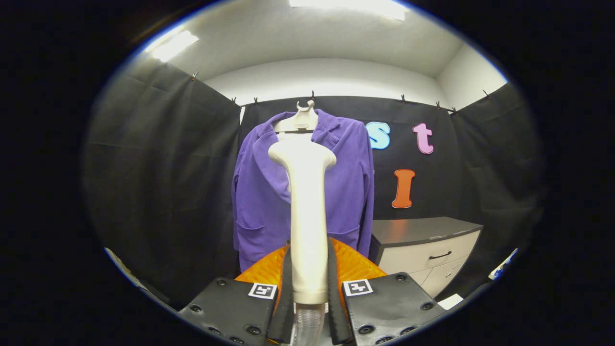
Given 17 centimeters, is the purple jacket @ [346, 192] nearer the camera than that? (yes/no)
No.
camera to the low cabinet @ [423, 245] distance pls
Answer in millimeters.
361 millimeters.
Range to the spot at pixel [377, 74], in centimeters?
That's 141.6 centimeters.
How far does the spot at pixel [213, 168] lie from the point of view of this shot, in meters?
Around 0.978 meters.
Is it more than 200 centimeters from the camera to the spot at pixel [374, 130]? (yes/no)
No.
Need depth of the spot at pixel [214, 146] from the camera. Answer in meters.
Maybe 0.985 meters.
